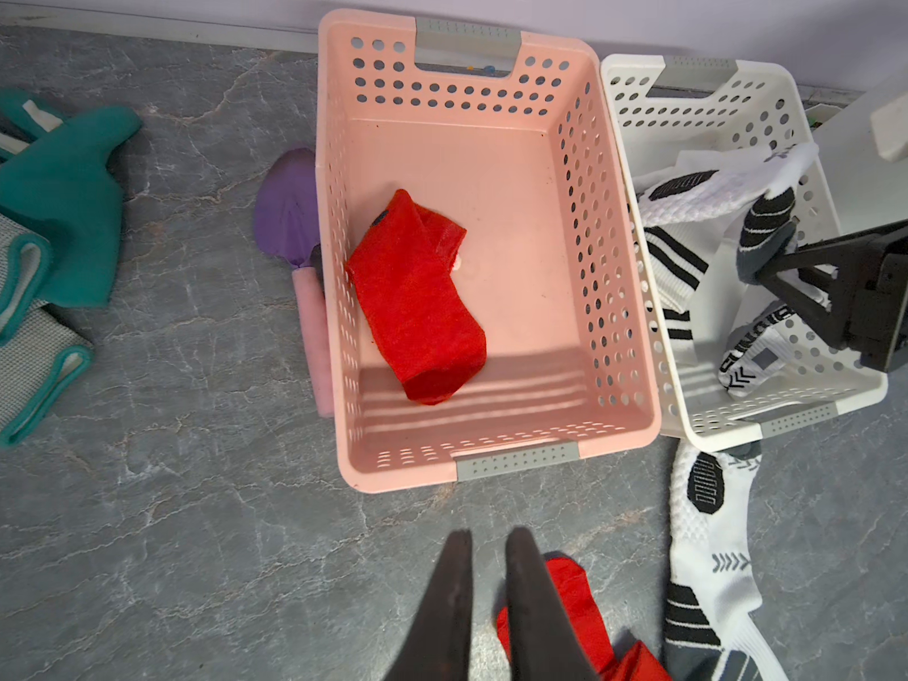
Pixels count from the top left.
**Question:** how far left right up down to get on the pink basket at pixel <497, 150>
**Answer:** Shift it 1.6cm right and 7.1cm up.

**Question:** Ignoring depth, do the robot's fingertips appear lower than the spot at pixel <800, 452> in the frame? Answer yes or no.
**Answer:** Yes.

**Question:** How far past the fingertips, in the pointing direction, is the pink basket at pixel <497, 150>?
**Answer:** Close to 33.4cm.

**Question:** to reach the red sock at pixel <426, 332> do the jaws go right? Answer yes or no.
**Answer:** No

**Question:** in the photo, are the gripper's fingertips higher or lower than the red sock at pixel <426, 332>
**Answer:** In the photo, the gripper's fingertips appear lower than the red sock at pixel <426, 332>.

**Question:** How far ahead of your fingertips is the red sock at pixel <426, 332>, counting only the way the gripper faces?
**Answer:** 19.9cm ahead.

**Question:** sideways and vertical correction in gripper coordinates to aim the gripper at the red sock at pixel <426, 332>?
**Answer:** Move 4.2cm left and 4.2cm down.

